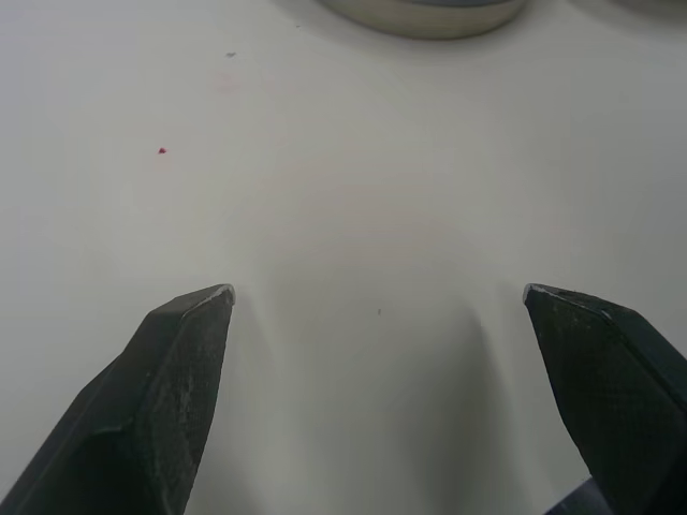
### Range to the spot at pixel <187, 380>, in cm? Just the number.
7.1

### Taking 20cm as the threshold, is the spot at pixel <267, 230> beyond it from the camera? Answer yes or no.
No.

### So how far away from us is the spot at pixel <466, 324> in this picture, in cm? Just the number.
11.2

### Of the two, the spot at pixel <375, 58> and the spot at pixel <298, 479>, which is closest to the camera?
spot at pixel <298, 479>

